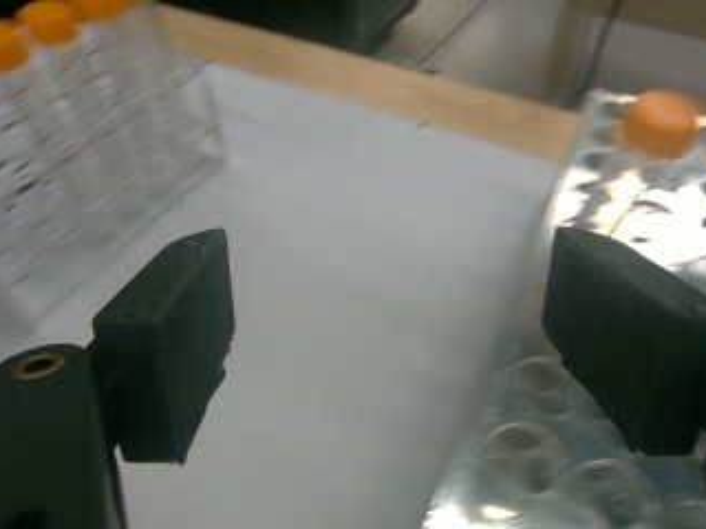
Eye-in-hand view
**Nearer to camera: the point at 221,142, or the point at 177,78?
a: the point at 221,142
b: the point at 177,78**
b

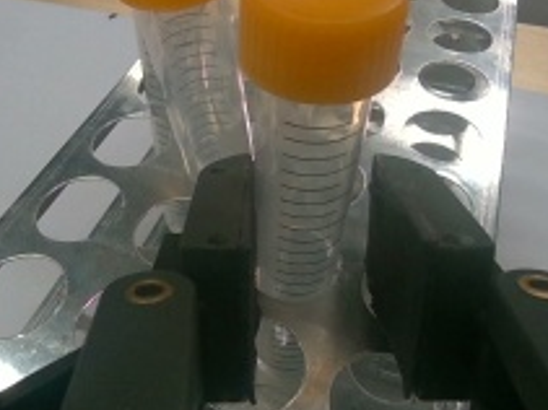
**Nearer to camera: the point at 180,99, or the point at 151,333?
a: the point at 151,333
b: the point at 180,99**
a

